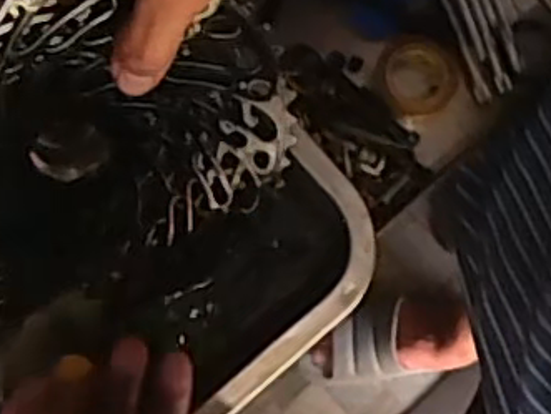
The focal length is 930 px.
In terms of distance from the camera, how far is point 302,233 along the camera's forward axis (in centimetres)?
47.0

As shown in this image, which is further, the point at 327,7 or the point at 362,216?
the point at 327,7

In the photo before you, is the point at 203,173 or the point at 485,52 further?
the point at 485,52

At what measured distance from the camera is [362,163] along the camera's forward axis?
465 millimetres

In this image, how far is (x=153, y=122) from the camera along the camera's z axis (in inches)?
16.01

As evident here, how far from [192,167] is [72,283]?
0.268ft

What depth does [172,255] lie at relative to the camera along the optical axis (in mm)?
464

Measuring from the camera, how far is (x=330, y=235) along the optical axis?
46.8 cm

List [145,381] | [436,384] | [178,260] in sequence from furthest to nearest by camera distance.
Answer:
[436,384]
[178,260]
[145,381]

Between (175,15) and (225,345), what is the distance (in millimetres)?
183

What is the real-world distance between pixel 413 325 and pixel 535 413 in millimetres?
783

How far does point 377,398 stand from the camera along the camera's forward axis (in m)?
1.35

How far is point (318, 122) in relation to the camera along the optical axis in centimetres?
46.4

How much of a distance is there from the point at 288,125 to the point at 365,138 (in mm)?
56

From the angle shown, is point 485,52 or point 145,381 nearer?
point 145,381

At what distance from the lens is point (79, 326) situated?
0.45 m

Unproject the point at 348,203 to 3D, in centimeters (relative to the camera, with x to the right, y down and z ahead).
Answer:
(3.4, -0.2, 43.7)

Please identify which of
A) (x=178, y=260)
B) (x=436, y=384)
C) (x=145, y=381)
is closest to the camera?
(x=145, y=381)

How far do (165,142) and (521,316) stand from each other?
24.0 cm

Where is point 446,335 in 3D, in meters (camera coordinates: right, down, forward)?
(0.231, 0.172, 1.274)

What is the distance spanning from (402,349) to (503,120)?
0.85m

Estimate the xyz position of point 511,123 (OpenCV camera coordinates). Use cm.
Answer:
(12.2, -4.3, 48.4)

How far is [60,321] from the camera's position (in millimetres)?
444
